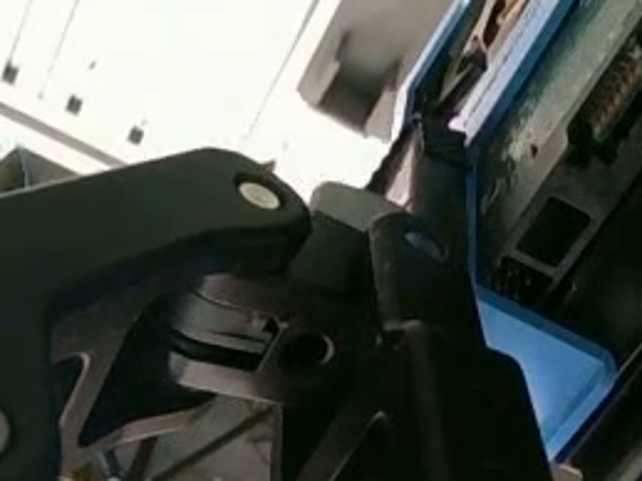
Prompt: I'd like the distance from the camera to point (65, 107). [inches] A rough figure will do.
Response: The depth is 25 in.

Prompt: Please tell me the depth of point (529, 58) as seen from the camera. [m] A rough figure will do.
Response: Roughly 0.15 m.

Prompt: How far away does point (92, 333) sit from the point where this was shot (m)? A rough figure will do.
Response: 0.09 m, roughly.

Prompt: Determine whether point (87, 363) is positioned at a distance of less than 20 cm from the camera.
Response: yes

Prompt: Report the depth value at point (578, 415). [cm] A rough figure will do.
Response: 13 cm.

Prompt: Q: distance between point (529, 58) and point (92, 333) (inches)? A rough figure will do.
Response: Somewhere around 3 in.

